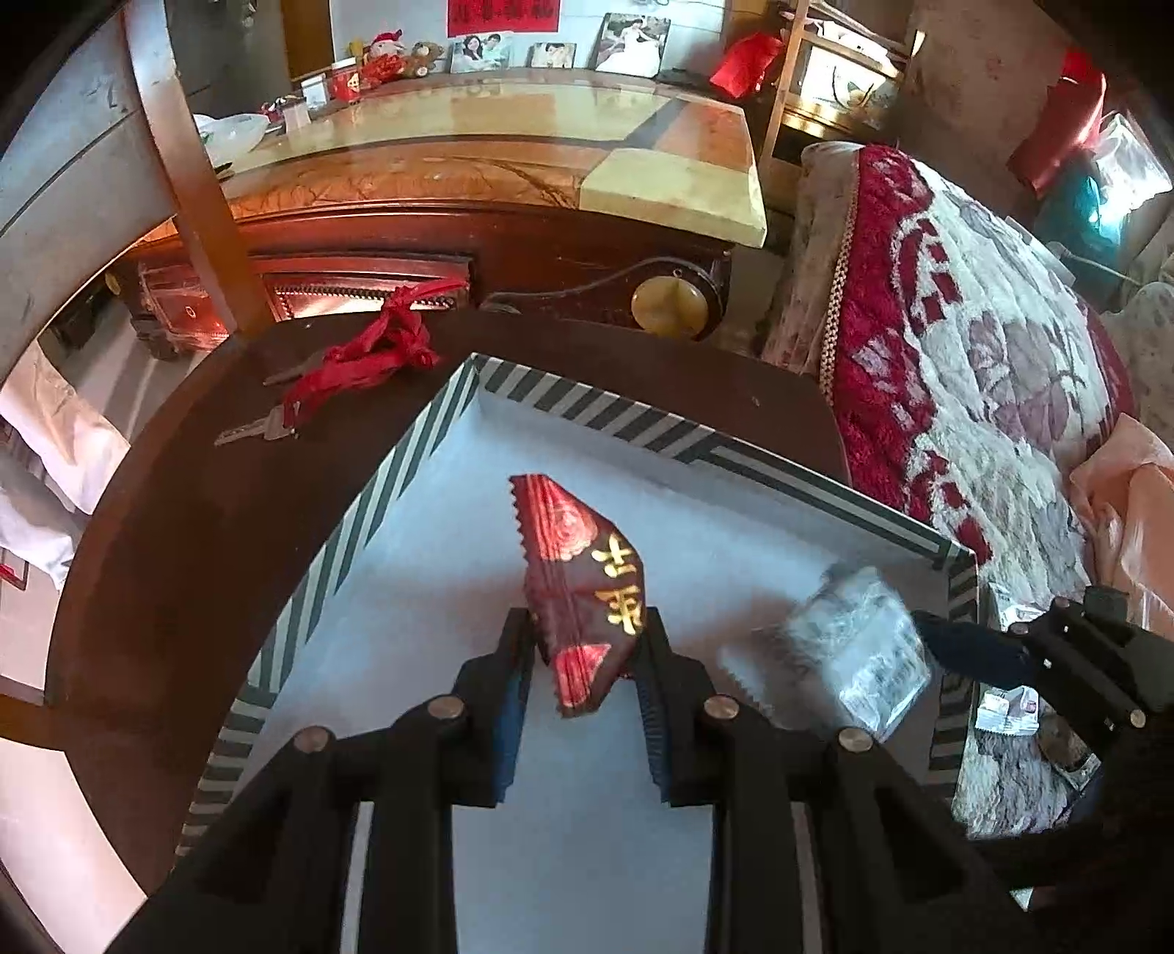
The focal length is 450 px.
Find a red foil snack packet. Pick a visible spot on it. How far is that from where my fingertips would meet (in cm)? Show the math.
Where the fingertips would meet: pixel (580, 622), depth ≈ 13.1 cm
Red foil snack packet: pixel (585, 574), depth ≈ 9.6 cm
Ahead = object depth − fingertip depth = 9.6 − 13.1 = -3.5 cm
Right of the fingertips ≈ 0.1 cm
Down from the fingertips ≈ -2.0 cm
Total distance = √(ahead² + right² + down²) = √((-3.5)² + 0.1² + (-2.0)²) = 4.0 cm
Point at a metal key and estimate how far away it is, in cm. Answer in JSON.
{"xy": [271, 425], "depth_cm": 19.4}
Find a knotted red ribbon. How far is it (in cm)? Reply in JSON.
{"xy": [356, 362], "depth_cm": 19.9}
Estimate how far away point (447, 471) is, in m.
0.169
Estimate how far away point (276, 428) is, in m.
0.194
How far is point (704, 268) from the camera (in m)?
0.383
